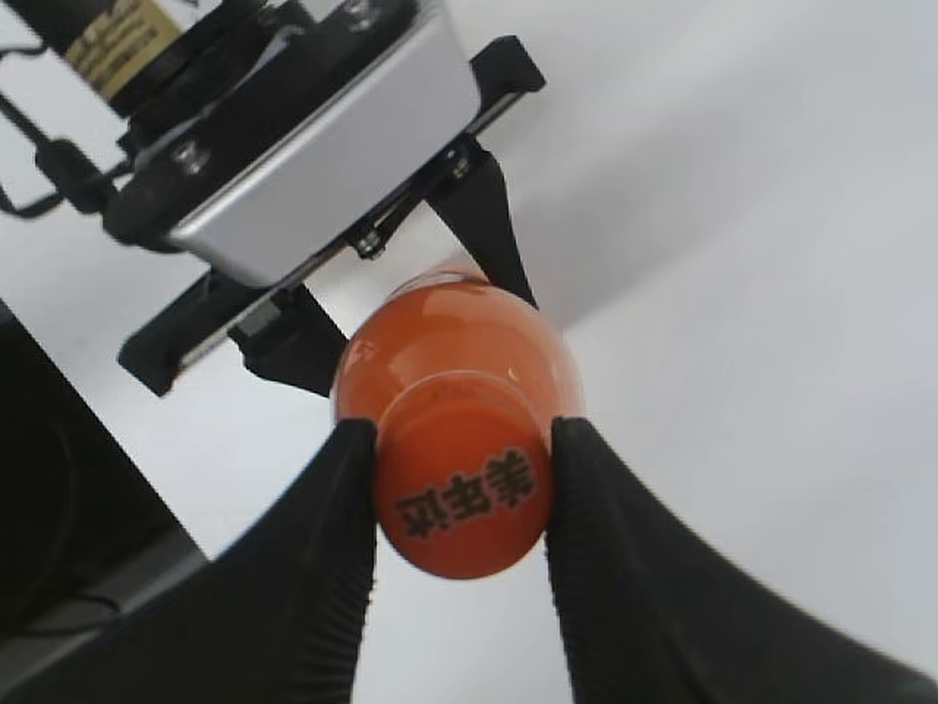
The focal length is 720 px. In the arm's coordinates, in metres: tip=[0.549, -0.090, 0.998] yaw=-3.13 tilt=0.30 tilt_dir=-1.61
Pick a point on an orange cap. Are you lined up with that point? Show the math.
Orange cap: at (462, 499)
Where the gripper would land: (465, 476)
Error right in the picture ≈ -0.001 m
Error up in the picture ≈ 0.000 m
Picture right, in the arm's axes = (cos(yaw), sin(yaw)) = (cos(-3.13), sin(-3.13)) = (-1.000, -0.012)
Picture up, in the arm's axes = (-sin(yaw), cos(yaw)) = (0.012, -1.000)
Move = error right * picture right + error up * picture up = -0.001 * (-1.000, -0.012) + 0.000 * (0.012, -1.000) = (0.001, 0.000) m
Goal = tip + move = (0.549, -0.090) + (0.001, 0.000) = (0.550, -0.090) m
Length of the move = sqrt(0.001^2 + 0.000^2) = 0.001 m
Lined up (within 0.02 m)? 0.001 < 0.02, so yes
